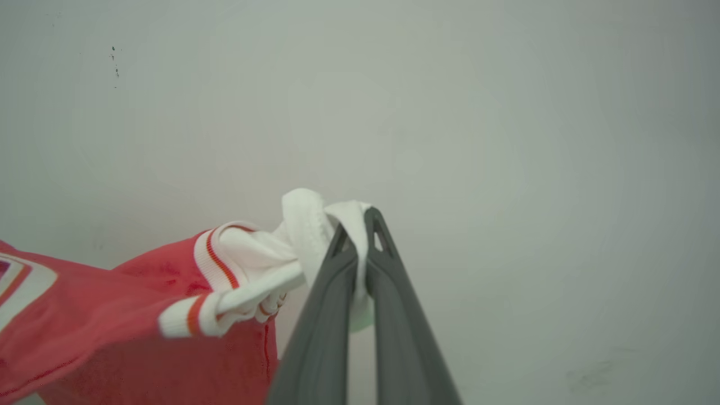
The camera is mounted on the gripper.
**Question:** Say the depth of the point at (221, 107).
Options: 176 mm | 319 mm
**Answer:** 319 mm

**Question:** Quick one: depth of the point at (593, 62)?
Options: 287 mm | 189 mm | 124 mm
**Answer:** 287 mm

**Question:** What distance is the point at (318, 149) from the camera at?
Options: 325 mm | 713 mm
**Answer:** 325 mm

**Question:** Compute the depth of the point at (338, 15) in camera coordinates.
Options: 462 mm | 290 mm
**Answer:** 290 mm

